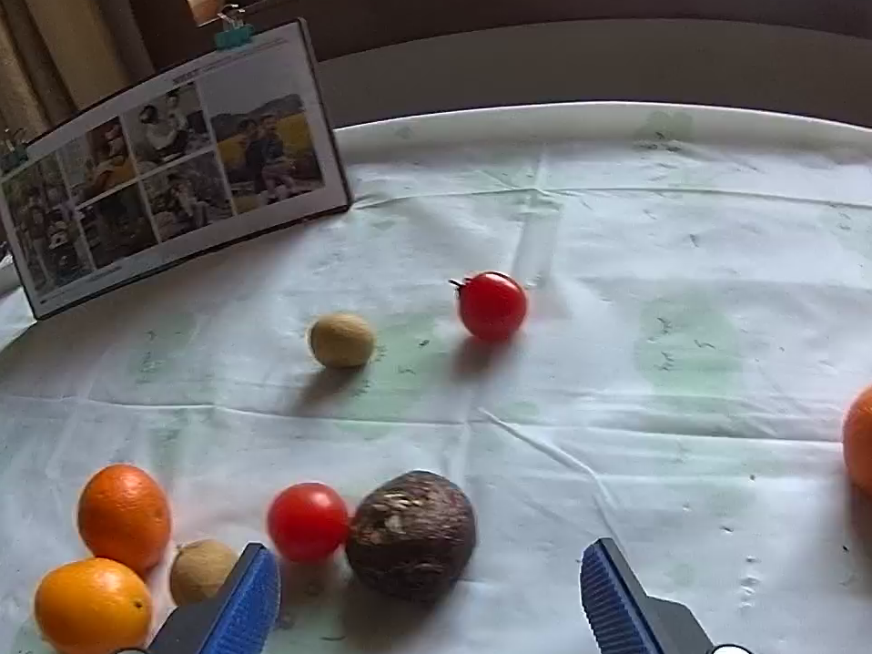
How far would I have to move to get from the red tomato at (x=306, y=513) to the dark round fruit at (x=412, y=534) in a straight line?
[a] 0.7 in [b] 1.4 in [c] 6.6 in [d] 3.1 in
Answer:
b
What's the z-distance of the tan fruit at (x=341, y=341) from the camera?
[a] 9.1 in [b] 4.2 in
Answer:
a
How much is the width of the tan fruit at (x=341, y=341)?
[a] 1.1 in [b] 0.4 in [c] 0.7 in [d] 1.9 in
Answer:
a
What width must the gripper clear to close on the dark round fruit at (x=412, y=534)?
[a] 0.7 in [b] 1.4 in [c] 0.2 in [d] 0.4 in
Answer:
b
Where along the depth axis is the red tomato at (x=306, y=513), counting from the camera?
[a] 6.5 in [b] 3.7 in
Answer:
a
